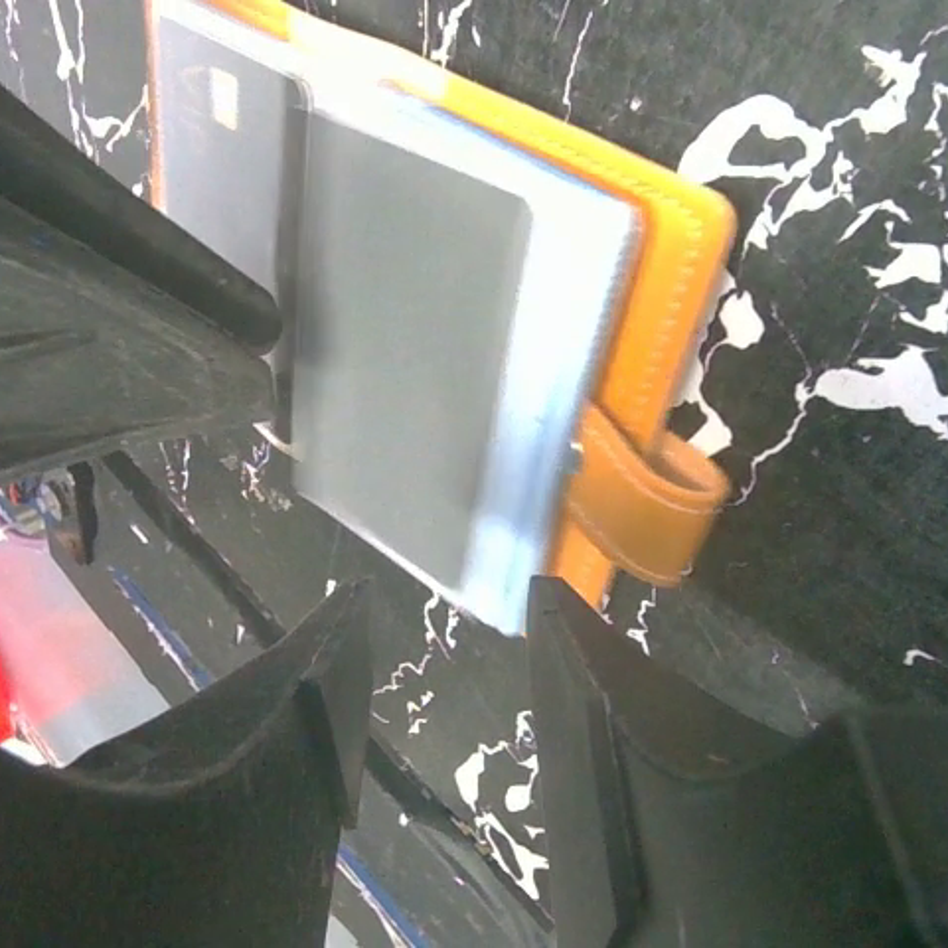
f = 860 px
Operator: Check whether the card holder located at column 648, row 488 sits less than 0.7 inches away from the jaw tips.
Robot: no
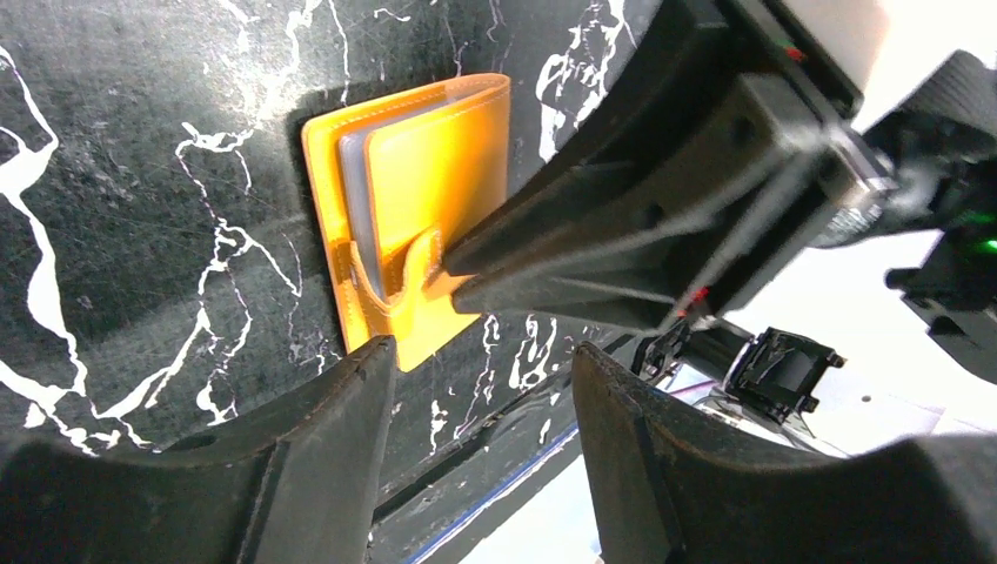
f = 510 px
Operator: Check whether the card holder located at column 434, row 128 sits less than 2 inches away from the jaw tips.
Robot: no
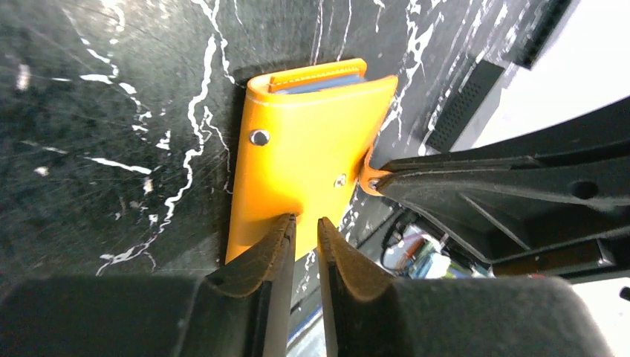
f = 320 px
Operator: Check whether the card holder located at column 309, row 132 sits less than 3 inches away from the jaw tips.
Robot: yes
